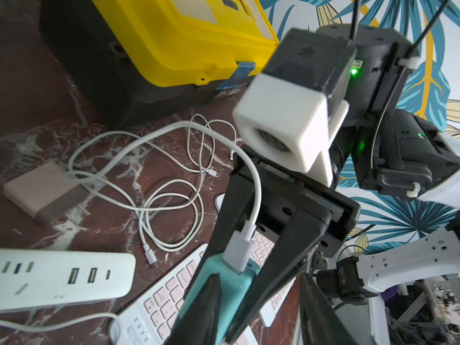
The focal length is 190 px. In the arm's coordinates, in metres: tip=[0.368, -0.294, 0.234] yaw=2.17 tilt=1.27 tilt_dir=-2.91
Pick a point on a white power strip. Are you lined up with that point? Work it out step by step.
White power strip: at (30, 278)
Going straight down, the gripper lands at: (239, 284)
Offset right in the image ≈ -0.071 m
Offset up in the image ≈ 0.012 m
Image right, in the arm's axes = (cos(yaw), sin(yaw)) = (cos(2.17), sin(2.17)) = (-0.564, 0.826)
Image up, in the arm's axes = (-sin(yaw), cos(yaw)) = (-0.826, -0.564)
Move = offset right × image right + offset up × image up = -0.071 × (-0.564, 0.826) + 0.012 × (-0.826, -0.564) = (0.030, -0.065) m
New position = tip + move = (0.368, -0.294) + (0.030, -0.065) = (0.398, -0.359) m
Distance to move = √(0.030² + (-0.065)²) = 0.072 m
Lined up (within 0.02 m)? 0.072 ≥ 0.02, so no
